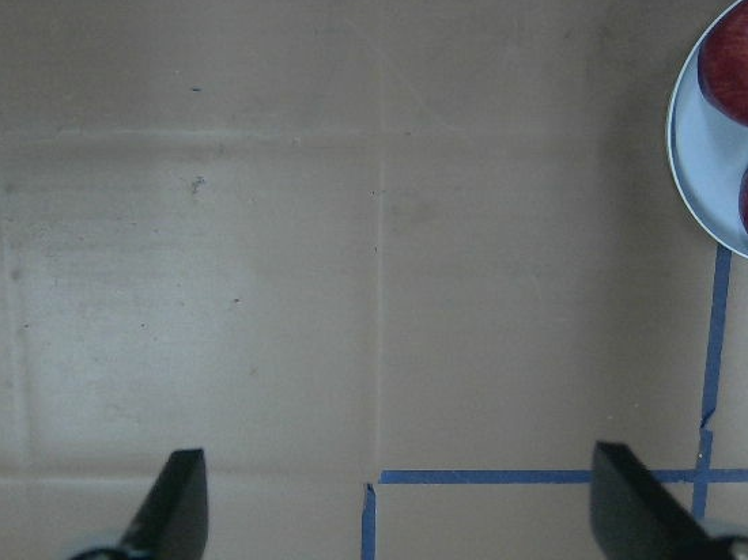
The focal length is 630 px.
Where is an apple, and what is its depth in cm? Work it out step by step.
Pixel: (740, 53)
Edge pixels: (739, 3), (739, 121)
Size in the image = 121 - 3 = 118 px
Real size ≈ 6.5 cm
Distance from the camera = focal length * real size / size in the image = 630 * 6.5 / 118 = 34.7 cm
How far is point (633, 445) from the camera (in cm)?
44.3
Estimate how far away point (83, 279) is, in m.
0.42
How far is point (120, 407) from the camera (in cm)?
43.9
